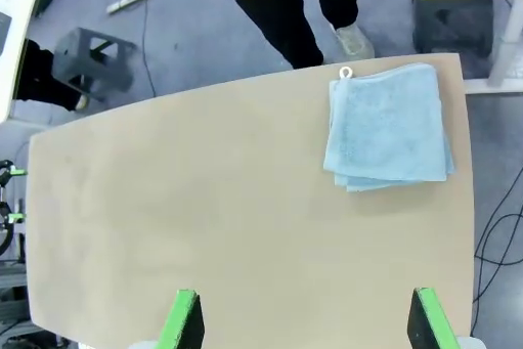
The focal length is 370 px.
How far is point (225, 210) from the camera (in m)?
0.68
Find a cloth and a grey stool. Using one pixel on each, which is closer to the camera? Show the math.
Cloth: pixel (387, 140), depth ≈ 55.8 cm
Grey stool: pixel (82, 64), depth ≈ 168.9 cm
Depths: 55.8 < 168.9
Closer: cloth
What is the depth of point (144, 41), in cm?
198.0
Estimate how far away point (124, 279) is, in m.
0.78
